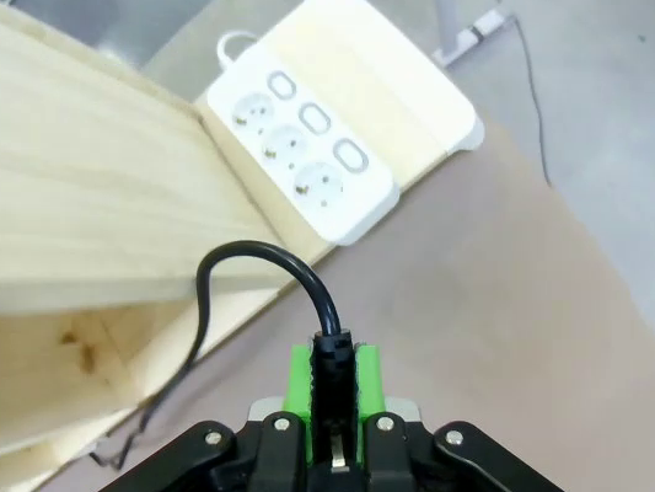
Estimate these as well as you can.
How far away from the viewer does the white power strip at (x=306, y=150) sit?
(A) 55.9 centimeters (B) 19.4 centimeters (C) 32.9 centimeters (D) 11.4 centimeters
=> C
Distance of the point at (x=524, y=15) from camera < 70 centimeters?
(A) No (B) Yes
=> A
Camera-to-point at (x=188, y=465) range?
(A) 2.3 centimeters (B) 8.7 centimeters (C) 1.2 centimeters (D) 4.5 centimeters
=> B
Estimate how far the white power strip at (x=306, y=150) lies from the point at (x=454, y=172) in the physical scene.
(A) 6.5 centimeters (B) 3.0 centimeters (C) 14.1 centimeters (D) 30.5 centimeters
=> C
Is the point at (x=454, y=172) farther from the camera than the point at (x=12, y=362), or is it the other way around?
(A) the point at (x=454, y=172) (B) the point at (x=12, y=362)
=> A
